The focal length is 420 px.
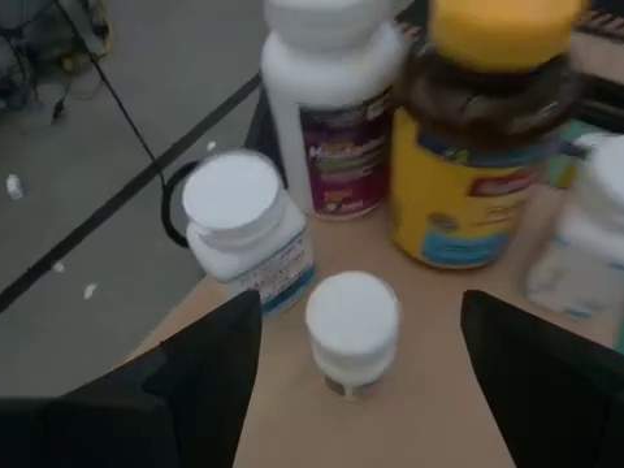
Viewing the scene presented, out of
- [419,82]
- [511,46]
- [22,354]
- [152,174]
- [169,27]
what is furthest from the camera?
[169,27]

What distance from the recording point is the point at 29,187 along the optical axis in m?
1.587

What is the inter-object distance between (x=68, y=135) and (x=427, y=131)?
6.286ft

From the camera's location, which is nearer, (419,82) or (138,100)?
(419,82)

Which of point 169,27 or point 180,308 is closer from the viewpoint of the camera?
point 180,308

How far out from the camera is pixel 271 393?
7.98 inches

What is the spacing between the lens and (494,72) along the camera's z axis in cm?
14.3

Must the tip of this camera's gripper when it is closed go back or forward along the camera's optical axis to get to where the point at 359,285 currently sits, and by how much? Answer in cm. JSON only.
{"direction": "forward", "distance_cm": 4.7}

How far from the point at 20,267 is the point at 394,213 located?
154.5 cm

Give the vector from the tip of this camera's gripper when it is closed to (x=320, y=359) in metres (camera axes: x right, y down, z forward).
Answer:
(-0.010, 0.028, 0.051)

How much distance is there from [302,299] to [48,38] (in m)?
2.321

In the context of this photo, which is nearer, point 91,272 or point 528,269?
point 528,269

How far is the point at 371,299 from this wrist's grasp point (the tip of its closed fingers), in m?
0.045

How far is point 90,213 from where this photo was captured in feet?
4.880

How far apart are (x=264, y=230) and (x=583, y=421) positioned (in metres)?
0.123

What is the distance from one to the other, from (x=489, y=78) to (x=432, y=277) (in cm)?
11.3

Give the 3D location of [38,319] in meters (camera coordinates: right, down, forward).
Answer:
(-0.822, 0.257, 1.279)

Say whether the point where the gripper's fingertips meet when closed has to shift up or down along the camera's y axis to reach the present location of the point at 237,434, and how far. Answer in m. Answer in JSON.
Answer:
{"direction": "down", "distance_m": 0.022}

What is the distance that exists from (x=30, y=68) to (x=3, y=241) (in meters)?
0.917

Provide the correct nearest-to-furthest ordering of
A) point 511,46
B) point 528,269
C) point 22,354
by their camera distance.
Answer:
point 511,46, point 528,269, point 22,354

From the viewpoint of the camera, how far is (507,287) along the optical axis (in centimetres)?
22.0

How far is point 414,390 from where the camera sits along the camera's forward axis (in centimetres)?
19.7

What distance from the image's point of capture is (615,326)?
20.4cm

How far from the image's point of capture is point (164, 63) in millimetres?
1951

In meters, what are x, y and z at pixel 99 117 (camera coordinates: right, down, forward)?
(-0.886, -0.485, 1.778)

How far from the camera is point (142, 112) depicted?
5.820ft

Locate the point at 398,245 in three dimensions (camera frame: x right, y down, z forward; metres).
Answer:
(0.050, 0.006, 0.241)
